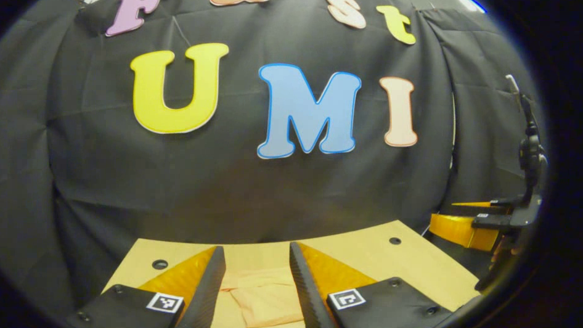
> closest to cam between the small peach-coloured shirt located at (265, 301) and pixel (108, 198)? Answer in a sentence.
The nearer to the camera, of the small peach-coloured shirt located at (265, 301) and pixel (108, 198), is the small peach-coloured shirt located at (265, 301).
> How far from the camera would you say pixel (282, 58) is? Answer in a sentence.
The z-distance from the camera to pixel (282, 58) is 23.3 in.
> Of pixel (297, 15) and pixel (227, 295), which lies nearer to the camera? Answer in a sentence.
Looking at pixel (297, 15) and pixel (227, 295), the camera sits closer to pixel (227, 295).
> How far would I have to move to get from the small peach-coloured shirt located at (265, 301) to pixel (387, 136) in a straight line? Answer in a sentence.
The distance of the small peach-coloured shirt located at (265, 301) from pixel (387, 136) is about 32.9 in.
